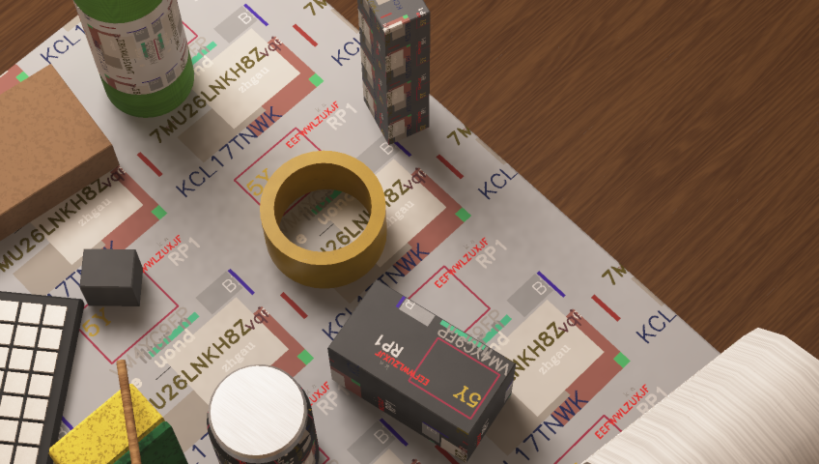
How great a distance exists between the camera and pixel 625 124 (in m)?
2.446

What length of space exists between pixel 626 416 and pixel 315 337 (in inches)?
9.75

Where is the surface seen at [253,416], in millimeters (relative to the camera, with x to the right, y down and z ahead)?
(-108, 128, 1169)

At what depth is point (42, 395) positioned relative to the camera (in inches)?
50.33

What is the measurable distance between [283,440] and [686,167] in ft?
4.479

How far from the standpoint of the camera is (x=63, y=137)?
134.4cm

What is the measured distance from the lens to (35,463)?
4.121 ft

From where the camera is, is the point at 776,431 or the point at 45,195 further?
the point at 45,195

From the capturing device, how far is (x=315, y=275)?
130.6cm

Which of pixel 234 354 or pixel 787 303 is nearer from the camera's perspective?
pixel 234 354

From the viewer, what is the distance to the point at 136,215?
1.357 m

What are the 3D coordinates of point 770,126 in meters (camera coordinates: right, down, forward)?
(0.524, -0.153, 2.443)

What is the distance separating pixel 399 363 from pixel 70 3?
1466 millimetres

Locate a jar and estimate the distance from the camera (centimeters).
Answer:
[262, 419], 116.8 centimeters

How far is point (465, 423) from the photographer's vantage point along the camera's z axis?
120.9 centimetres

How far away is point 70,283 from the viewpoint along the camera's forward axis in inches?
52.48

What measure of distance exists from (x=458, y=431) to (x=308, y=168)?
251 millimetres
